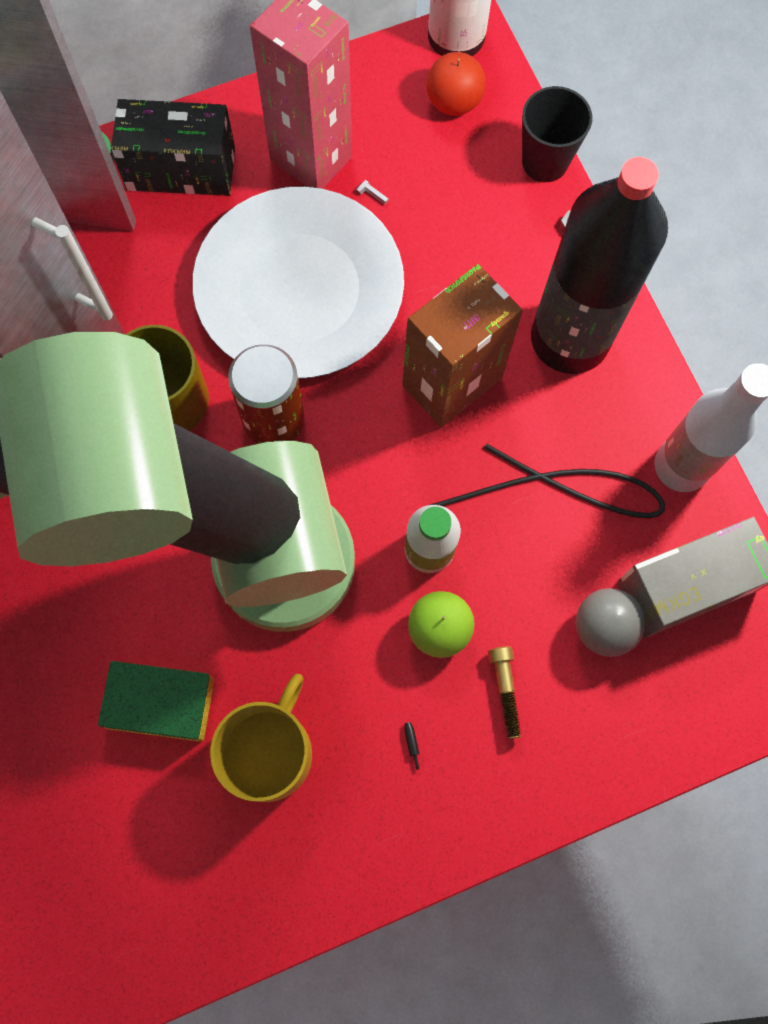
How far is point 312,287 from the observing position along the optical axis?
117.7cm

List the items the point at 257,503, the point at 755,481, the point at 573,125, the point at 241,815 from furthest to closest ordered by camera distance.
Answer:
the point at 755,481 > the point at 573,125 > the point at 241,815 > the point at 257,503

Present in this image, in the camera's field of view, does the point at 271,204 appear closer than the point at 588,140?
Yes

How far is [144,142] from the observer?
113.7 centimetres

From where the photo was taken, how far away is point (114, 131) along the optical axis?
114.1 cm

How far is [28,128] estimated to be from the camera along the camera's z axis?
1.03 meters

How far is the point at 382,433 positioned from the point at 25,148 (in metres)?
0.46

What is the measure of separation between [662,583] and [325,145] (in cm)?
58.0

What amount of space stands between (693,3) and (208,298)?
4.629 ft

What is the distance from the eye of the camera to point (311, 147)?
113.0 cm

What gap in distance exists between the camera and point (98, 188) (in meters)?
1.12

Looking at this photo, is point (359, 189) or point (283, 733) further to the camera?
point (359, 189)

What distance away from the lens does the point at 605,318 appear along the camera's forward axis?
3.373 feet

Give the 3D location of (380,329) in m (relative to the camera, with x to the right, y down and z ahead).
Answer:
(-0.004, -0.196, 1.147)

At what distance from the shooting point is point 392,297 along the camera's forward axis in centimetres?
115.9

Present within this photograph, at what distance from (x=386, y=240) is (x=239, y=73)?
58.6cm

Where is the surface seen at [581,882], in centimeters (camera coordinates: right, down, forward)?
(30.0, 56.2, 162.5)
